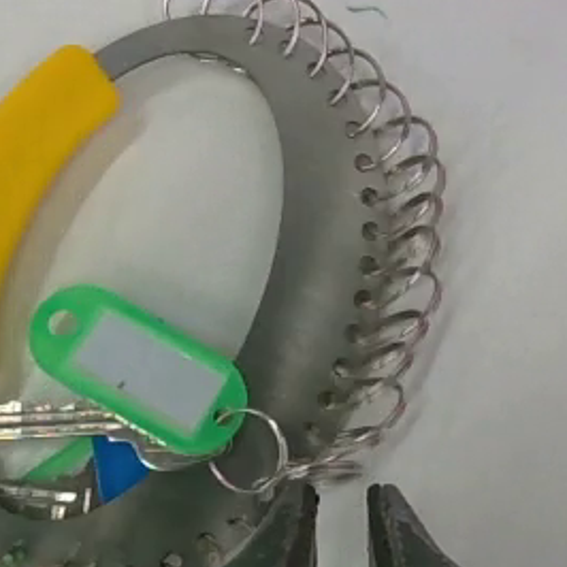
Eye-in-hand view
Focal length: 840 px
Prompt: If paint floods the photo upward from the bottom, does the green-tagged key at column 105, row 348 stay clear of it longer than the blue tag at column 120, row 467?
Response: yes

Prompt: Which of the blue tag at column 120, row 467 or the green-tagged key at column 105, row 348 survives longer if the picture is cropped upward from its bottom?
Response: the green-tagged key

Prompt: If the green-tagged key at column 105, row 348 were knocked straight sideways toward the farther of the photo's left and right edges, which edge would it head for, left or right?
Response: right

